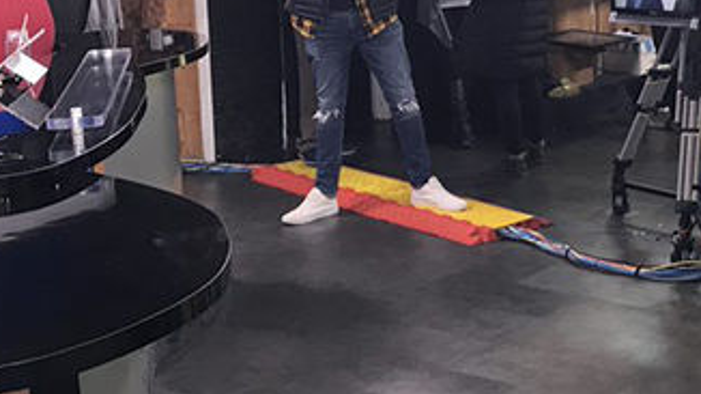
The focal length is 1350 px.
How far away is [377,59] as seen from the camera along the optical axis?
18.8 ft

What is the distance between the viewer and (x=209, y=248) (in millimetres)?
2326

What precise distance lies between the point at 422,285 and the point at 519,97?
206 centimetres

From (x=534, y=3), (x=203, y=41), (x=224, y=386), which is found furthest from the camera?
(x=534, y=3)

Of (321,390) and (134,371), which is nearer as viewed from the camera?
(134,371)

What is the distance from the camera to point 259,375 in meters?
4.15

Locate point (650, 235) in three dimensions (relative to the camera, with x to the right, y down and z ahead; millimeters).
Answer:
(1218, 160, 5414)

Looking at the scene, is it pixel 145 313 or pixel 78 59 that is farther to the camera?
pixel 78 59

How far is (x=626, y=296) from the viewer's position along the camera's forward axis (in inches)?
185

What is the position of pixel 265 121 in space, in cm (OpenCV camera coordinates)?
(-43, -39, 700)

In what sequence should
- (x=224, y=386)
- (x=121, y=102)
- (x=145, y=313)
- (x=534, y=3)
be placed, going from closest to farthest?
(x=145, y=313) → (x=121, y=102) → (x=224, y=386) → (x=534, y=3)

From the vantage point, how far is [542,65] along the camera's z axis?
6657 millimetres

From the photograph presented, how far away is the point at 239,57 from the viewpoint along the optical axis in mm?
6914

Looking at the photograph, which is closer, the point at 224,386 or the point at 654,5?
the point at 224,386

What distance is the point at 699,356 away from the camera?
412 cm

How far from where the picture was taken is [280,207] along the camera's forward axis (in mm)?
6096

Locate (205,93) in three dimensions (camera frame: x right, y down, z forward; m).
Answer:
(-0.72, -0.52, 6.86)

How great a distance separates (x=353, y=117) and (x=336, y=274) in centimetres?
253

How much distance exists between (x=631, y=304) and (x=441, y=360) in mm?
815

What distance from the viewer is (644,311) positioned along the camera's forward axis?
14.9 feet

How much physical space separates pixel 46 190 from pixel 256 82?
424 cm

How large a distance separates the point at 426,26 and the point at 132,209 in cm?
486

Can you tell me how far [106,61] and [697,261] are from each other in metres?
2.28
